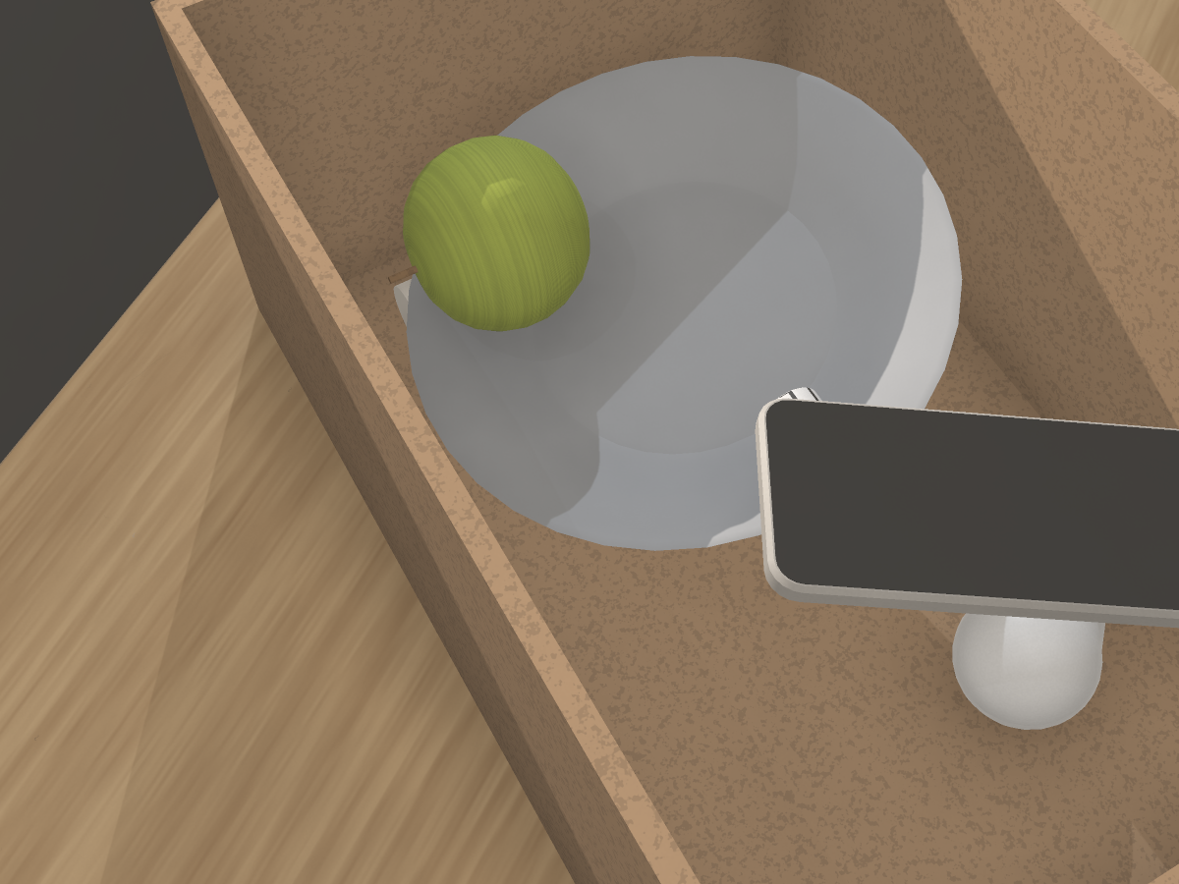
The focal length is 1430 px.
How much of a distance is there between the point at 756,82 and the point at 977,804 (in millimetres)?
271

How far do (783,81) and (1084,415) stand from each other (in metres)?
0.172

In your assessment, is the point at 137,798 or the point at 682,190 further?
the point at 682,190

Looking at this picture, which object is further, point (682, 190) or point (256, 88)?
point (682, 190)

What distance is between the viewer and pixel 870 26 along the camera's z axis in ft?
1.837

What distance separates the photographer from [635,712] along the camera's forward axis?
1.687 feet

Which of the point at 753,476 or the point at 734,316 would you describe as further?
the point at 734,316

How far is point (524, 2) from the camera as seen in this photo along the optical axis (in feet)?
1.752

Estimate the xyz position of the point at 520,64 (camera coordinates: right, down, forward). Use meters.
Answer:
(-0.027, -0.148, 0.559)

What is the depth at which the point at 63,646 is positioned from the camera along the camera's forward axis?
531 millimetres

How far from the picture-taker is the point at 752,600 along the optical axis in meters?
0.536

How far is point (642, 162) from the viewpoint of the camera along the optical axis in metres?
0.541

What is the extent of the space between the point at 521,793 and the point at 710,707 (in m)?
0.074

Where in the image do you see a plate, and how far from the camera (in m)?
(698, 300), 0.518 m

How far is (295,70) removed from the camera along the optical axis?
502mm

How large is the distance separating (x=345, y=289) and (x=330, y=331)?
1.9cm

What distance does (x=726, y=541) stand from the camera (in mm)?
459

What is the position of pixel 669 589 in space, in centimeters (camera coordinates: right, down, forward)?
(3.0, 5.6, 53.8)
